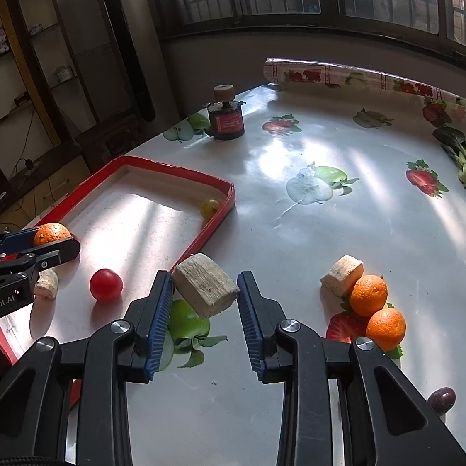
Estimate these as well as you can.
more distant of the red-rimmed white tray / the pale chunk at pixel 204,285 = red-rimmed white tray
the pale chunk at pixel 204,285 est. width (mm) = 31
